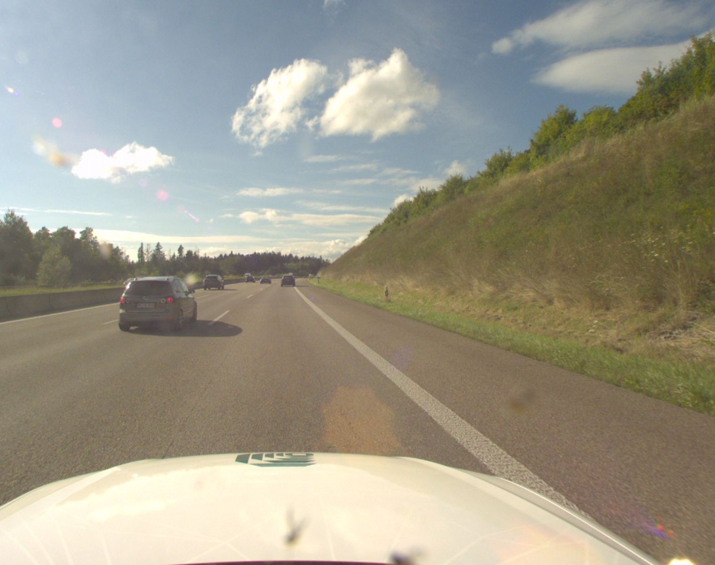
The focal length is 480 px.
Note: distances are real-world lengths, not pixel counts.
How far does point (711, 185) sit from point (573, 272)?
5320 mm

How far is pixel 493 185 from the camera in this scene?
51.2 m

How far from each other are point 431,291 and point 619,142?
506 inches

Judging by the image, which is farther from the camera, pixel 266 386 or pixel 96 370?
pixel 96 370

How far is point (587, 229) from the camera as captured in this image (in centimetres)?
1753

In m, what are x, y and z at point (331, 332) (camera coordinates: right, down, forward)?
(-0.80, 1.31, 12.81)

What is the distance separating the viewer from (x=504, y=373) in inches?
307

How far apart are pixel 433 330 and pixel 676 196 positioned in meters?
10.1

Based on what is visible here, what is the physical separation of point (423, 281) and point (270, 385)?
2265 cm

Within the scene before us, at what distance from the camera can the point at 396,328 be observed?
13817mm

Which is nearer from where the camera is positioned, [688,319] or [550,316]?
[688,319]

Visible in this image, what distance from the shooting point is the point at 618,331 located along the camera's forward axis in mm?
11880

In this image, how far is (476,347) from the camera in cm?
1046

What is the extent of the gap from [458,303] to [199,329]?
38.8 ft

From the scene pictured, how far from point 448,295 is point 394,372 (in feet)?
55.6

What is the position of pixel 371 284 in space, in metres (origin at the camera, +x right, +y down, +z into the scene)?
(0.82, 0.17, 44.12)

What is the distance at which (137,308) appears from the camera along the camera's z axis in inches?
424

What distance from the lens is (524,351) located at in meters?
9.99

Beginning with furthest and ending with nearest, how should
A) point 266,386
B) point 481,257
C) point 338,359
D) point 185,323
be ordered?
point 481,257, point 185,323, point 338,359, point 266,386

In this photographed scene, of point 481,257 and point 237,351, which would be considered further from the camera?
point 481,257

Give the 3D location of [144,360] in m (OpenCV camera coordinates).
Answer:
(-3.88, 1.42, 8.10)

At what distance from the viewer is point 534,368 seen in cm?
828

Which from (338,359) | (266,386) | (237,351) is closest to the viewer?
(266,386)
